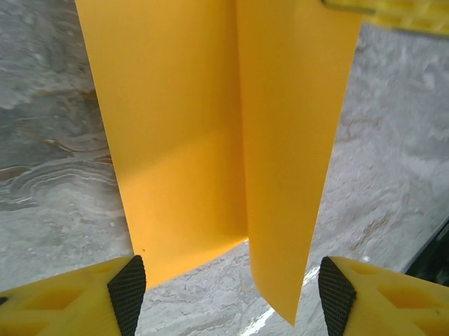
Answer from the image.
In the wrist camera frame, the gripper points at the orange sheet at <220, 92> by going up.
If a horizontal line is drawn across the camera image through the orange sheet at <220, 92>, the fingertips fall below it.
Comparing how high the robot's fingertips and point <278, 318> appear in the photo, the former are higher.
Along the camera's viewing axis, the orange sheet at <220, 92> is 18 cm out.
